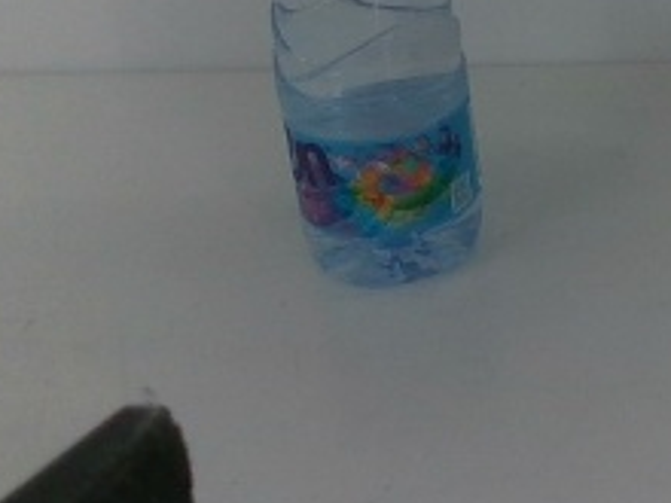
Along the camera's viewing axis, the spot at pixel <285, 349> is 46.7 centimetres out.
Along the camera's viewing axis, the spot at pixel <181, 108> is 65.4 centimetres out.
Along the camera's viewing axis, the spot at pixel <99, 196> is 58.5 centimetres out.
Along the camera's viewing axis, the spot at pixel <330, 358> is 45.8 centimetres out.
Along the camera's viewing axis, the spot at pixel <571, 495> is 38.2 centimetres out.
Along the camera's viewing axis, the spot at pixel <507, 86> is 63.5 centimetres out.
